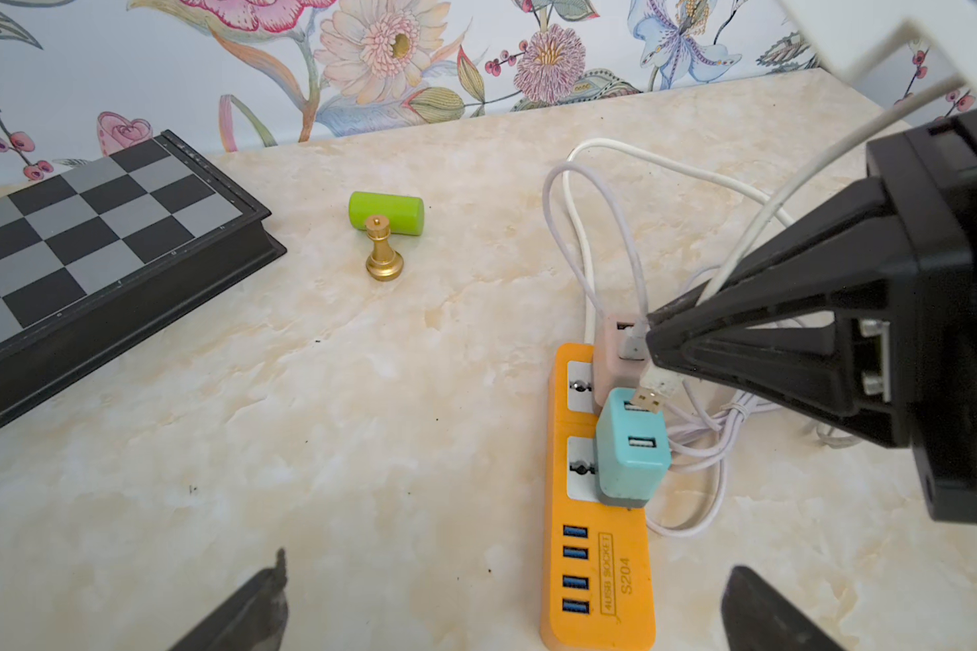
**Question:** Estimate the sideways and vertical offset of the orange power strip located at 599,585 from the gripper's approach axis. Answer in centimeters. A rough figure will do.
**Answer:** right by 4 and down by 10

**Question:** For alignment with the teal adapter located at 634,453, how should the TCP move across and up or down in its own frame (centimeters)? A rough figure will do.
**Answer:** right by 6 and down by 4

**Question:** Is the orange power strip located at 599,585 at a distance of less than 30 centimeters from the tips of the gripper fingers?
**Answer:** Yes.

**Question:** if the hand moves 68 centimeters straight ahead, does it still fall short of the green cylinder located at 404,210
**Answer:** No.

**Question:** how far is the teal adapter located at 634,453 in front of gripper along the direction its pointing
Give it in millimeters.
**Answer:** 91

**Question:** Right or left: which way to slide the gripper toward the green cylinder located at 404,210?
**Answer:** left

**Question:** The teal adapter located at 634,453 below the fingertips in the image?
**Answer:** No.

